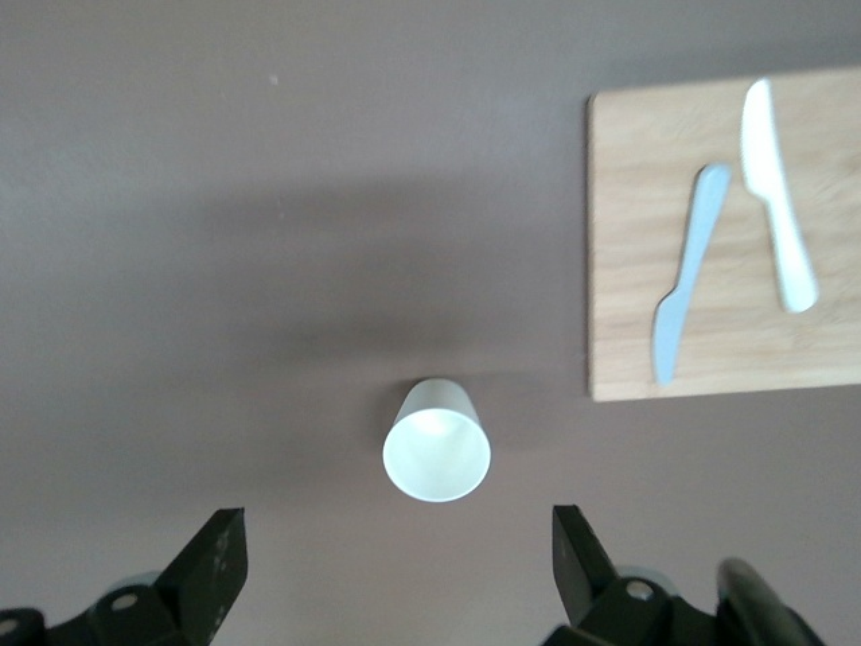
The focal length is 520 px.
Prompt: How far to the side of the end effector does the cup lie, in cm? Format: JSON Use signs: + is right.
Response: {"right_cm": 2.7}

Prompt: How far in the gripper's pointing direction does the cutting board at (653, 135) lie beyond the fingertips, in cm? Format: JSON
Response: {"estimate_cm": 22.6}

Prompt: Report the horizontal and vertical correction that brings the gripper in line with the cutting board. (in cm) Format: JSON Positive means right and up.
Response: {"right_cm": 17.0, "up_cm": 17.1}

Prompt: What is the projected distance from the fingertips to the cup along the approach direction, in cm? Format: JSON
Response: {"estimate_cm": 27.5}

